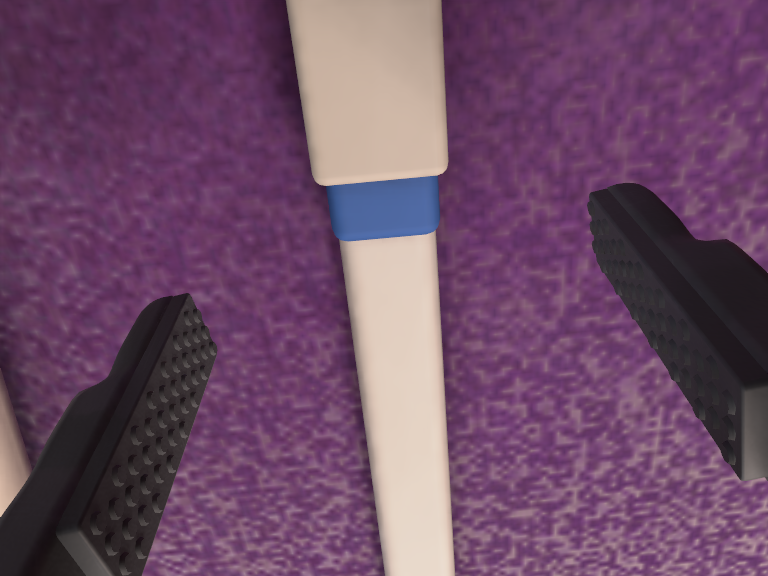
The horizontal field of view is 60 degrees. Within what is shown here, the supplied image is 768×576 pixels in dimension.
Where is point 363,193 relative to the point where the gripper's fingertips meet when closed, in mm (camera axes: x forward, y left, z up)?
(27, 7, 21)

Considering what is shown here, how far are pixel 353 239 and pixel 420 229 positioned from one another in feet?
0.057

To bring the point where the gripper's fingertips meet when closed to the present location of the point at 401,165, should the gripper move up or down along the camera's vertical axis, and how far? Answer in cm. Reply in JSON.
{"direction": "up", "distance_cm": 2.6}

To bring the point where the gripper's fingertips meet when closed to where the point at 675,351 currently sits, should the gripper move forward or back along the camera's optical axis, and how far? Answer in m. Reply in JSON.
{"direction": "back", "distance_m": 0.040}

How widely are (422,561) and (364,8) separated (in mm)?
185

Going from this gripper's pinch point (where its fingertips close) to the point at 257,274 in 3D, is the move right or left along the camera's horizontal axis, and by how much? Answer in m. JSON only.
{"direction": "left", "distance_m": 0.038}

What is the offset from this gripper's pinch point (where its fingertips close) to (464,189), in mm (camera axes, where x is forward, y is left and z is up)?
(42, -20, 24)

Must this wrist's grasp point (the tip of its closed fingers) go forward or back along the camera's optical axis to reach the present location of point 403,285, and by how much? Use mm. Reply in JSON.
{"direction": "forward", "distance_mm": 45}

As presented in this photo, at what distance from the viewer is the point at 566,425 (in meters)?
0.219

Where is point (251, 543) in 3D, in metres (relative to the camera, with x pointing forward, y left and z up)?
(0.243, 0.049, -0.094)

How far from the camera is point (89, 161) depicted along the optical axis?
17.1cm

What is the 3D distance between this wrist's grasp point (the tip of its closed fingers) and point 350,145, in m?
0.034

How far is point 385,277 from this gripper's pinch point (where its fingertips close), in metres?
0.043

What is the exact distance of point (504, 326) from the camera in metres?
0.199

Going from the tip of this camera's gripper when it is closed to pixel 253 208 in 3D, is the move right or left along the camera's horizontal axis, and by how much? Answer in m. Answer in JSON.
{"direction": "left", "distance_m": 0.037}

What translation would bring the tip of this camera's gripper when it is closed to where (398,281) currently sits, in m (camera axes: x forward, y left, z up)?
(0.044, -0.002, -0.001)

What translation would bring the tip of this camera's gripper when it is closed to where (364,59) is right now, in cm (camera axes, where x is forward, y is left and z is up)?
(0.5, 0.6, 4.6)

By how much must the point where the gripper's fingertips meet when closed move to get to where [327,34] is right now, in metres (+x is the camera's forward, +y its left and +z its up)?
(0.002, 0.013, 0.050)

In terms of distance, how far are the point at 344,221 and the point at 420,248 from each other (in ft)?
0.073

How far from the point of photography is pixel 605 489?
234mm
